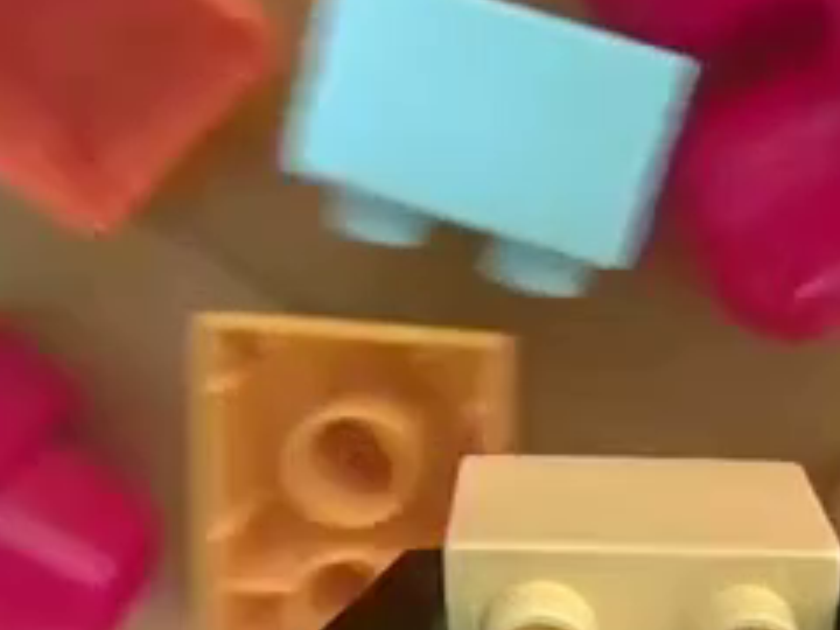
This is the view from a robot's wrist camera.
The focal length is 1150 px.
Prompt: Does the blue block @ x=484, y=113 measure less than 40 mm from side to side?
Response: Yes.

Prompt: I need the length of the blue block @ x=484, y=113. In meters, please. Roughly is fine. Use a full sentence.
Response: Based on the photo, the length of the blue block @ x=484, y=113 is estimated at 0.03 m.

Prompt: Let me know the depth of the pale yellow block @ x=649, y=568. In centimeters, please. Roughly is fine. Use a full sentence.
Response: The pale yellow block @ x=649, y=568 appears at a camera distance of 9 cm.

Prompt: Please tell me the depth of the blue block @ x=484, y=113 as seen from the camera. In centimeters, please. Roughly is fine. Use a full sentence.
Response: The z-distance from the camera to the blue block @ x=484, y=113 is 10 cm.

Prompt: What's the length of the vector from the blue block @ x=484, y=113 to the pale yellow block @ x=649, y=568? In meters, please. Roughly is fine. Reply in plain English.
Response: Straight-line distance, the blue block @ x=484, y=113 to the pale yellow block @ x=649, y=568: 0.04 m.

